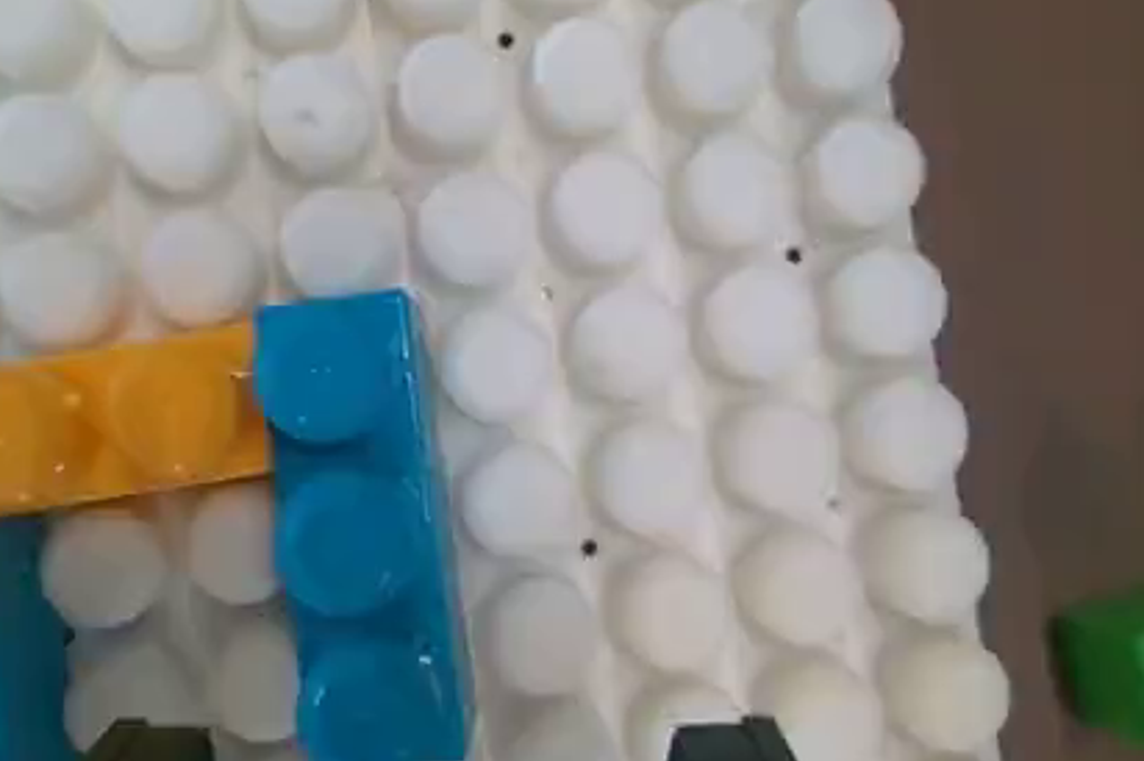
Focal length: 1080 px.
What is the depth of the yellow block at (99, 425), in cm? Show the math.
True span ~ 3.1 cm
Endpoints: (86, 347), (112, 503)
Span in the image = sqrt((112 - 86)**2 + (503 - 347)**2) = 158 px
Distance from the camera = focal length * true span / span in the image = 1080 * 3.1 / 158 = 21.2 cm
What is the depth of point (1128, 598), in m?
0.290
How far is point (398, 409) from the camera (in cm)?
20.5
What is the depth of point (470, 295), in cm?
24.9
